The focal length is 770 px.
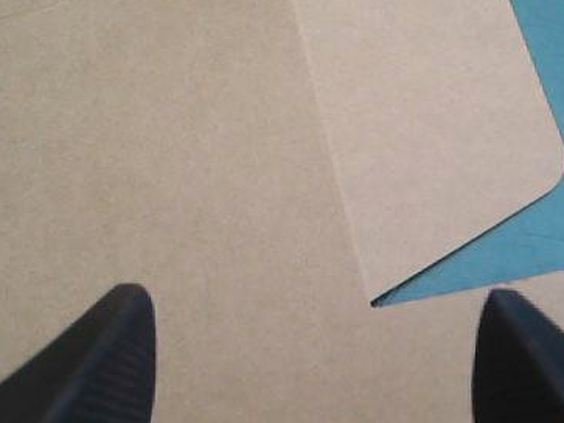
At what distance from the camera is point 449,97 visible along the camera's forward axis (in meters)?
0.34

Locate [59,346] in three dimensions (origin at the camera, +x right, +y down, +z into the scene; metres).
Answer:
(-0.028, 0.017, 0.100)

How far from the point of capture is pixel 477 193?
32.6 cm

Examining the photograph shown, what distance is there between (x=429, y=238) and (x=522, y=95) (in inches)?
3.05

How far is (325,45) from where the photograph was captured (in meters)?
0.35

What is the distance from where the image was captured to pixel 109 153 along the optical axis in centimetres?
35.6

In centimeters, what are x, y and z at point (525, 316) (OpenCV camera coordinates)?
(3.4, 1.5, 10.9)

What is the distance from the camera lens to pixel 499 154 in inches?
12.95

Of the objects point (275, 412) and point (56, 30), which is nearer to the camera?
point (275, 412)

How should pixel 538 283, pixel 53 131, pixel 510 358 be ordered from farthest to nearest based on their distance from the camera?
pixel 53 131, pixel 538 283, pixel 510 358

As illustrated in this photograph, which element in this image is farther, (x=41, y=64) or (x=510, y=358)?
(x=41, y=64)

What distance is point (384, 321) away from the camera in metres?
0.32

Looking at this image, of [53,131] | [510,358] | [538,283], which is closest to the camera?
[510,358]

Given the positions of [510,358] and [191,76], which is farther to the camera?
[191,76]

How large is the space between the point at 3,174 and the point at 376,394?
0.639 ft

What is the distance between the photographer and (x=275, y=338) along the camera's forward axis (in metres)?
0.32

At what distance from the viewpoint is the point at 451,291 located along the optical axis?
31.7 cm

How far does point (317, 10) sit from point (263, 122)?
62 mm

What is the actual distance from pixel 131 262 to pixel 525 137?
180 millimetres

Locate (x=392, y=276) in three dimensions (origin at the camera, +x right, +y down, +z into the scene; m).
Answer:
(0.046, 0.027, 0.322)

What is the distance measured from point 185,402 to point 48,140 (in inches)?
5.38

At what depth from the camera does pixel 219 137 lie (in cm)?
35.0
